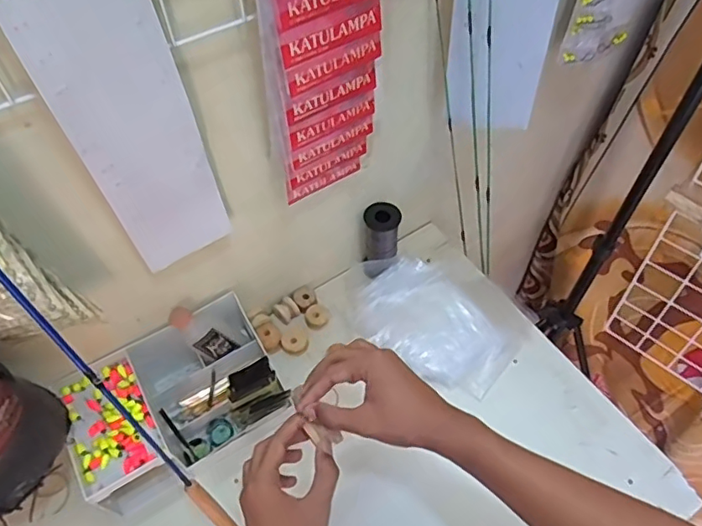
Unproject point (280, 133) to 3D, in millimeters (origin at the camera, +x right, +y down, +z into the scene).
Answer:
(-67, -123, 525)

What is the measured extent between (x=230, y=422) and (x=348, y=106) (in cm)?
40.4

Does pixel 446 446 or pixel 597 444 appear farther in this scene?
pixel 597 444

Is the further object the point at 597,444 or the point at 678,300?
the point at 678,300

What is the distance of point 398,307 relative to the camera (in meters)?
0.735

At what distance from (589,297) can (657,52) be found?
1.683 feet

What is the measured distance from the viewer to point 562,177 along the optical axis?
102.0cm

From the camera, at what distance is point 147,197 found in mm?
485

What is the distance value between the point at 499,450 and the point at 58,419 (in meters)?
0.433

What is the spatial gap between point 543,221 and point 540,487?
0.805 metres

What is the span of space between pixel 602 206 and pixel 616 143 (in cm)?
12.6

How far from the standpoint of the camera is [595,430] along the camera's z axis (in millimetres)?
663

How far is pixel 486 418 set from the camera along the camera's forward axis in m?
0.687

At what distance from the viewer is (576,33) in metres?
0.676

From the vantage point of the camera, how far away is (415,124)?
2.287ft

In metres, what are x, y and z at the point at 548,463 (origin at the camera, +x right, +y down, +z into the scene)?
(0.149, 0.152, 0.417)

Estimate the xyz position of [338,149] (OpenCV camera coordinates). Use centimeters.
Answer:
(-1.3, -12.0, 58.4)

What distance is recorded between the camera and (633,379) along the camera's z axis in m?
1.140

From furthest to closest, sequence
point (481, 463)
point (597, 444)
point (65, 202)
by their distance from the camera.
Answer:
point (597, 444), point (65, 202), point (481, 463)

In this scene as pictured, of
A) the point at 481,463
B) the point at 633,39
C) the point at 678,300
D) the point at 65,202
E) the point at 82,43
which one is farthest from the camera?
the point at 678,300

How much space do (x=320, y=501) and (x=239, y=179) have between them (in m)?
0.320

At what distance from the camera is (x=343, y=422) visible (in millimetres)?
462

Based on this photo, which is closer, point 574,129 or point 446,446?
point 446,446
